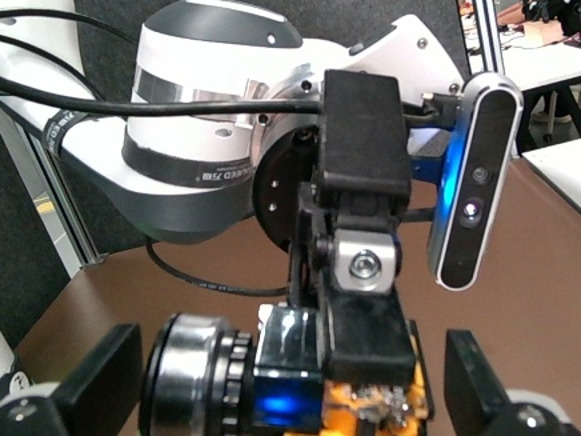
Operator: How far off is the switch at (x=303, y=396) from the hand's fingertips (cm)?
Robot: 1.7 cm
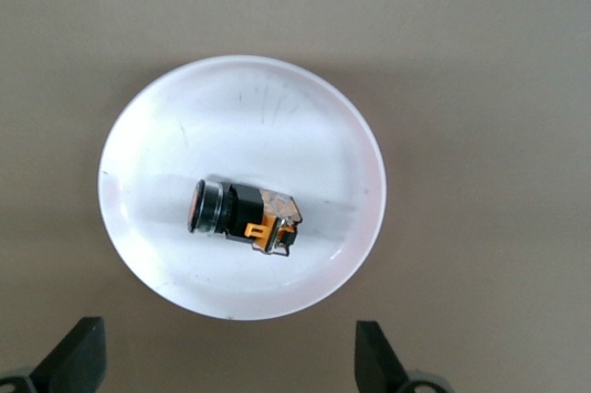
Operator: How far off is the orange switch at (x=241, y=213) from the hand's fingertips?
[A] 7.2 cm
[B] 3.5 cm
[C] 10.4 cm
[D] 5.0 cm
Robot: C
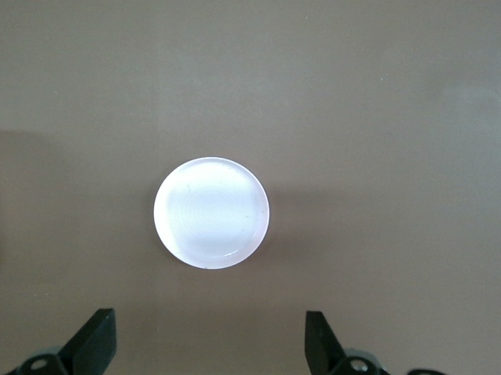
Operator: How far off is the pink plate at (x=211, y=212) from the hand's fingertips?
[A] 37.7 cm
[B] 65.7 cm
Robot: A
